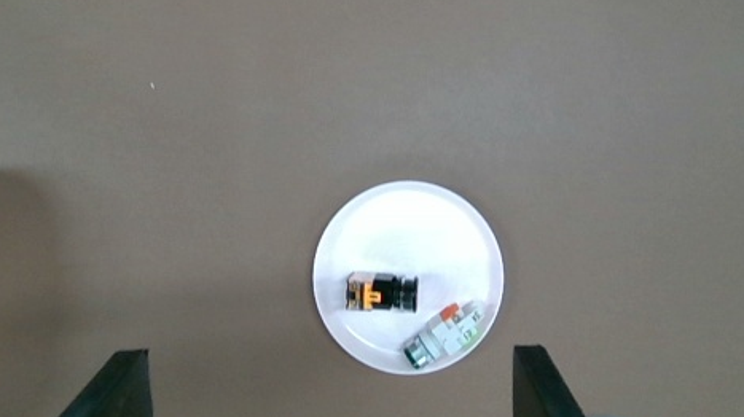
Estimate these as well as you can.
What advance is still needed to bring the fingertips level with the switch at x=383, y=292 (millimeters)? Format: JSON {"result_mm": 398}
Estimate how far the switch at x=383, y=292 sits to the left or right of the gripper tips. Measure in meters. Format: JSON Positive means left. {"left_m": -0.025}
